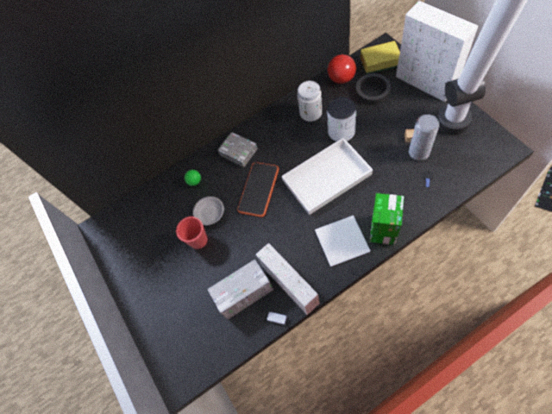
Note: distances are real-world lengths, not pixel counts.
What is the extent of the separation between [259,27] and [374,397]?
1347 mm

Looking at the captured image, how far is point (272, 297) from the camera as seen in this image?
1046 mm

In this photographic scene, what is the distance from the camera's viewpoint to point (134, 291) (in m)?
1.10

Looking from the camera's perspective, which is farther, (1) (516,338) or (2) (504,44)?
(1) (516,338)

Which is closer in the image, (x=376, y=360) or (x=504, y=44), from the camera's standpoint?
(x=504, y=44)

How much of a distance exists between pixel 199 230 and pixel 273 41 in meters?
0.68

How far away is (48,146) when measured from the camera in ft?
3.93

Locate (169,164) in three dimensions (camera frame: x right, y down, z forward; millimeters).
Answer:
(-378, -152, 1543)

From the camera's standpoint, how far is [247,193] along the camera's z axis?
117.1 centimetres

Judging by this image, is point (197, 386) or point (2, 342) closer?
point (197, 386)

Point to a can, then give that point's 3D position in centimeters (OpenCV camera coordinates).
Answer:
[423,137], at (36.1, -16.9, 106.0)

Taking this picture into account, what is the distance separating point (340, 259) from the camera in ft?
3.47

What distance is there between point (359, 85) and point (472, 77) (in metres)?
0.34

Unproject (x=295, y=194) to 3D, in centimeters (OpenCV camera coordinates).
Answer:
(5.1, -3.3, 114.1)

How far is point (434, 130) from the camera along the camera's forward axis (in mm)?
1038

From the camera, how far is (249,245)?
3.651ft

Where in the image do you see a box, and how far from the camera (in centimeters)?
(433, 48), 111.2 centimeters

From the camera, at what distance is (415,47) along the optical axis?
3.772 ft

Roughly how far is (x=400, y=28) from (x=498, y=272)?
4.668ft
